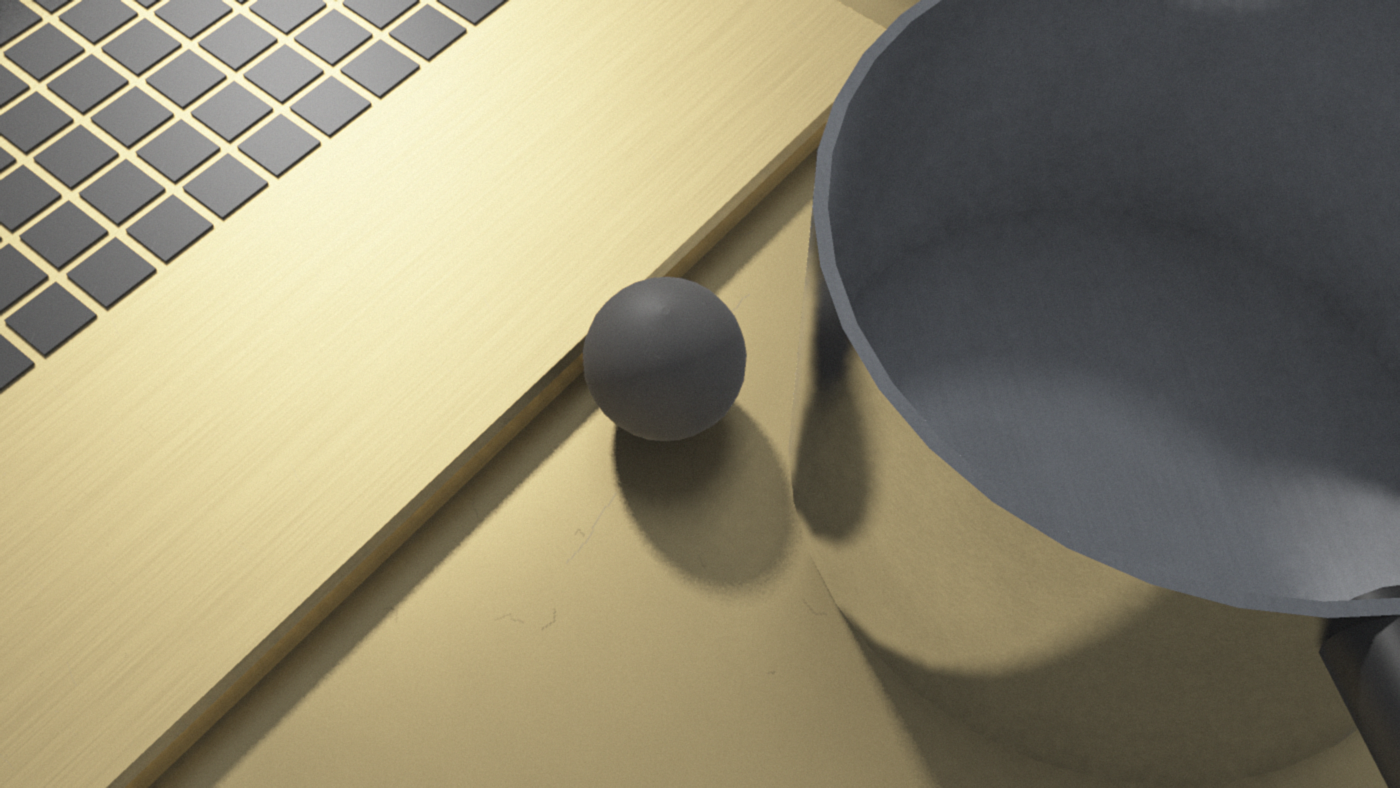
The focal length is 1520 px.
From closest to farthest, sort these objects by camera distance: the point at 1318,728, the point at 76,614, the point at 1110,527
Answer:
the point at 1318,728
the point at 76,614
the point at 1110,527

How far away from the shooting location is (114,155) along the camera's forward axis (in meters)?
0.408

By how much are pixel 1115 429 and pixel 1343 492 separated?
0.185 feet

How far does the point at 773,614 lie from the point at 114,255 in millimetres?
192

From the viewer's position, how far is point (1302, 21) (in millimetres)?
354

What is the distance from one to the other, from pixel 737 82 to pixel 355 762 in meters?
0.214

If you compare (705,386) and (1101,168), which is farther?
(1101,168)

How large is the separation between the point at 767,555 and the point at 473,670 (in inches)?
2.92

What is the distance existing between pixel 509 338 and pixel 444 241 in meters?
0.036

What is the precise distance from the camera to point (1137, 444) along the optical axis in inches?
14.90

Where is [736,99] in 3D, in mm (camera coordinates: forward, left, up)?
(427, -10, 83)

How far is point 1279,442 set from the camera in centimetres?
38.0

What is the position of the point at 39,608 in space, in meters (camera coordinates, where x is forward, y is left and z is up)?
(0.338, 0.147, -0.048)

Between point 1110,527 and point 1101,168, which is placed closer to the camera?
point 1110,527

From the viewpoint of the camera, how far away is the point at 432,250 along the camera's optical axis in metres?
0.395

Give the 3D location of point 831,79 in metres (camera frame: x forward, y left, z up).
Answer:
(0.432, -0.037, 0.090)

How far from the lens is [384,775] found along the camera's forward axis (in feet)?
1.088

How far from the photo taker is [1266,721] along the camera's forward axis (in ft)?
0.985

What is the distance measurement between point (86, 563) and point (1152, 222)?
287 mm

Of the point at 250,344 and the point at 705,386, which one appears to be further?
the point at 250,344

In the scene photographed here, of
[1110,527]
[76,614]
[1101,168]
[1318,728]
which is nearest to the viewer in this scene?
[1318,728]

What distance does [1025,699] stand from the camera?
0.315 m

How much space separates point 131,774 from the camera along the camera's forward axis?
31.9 cm
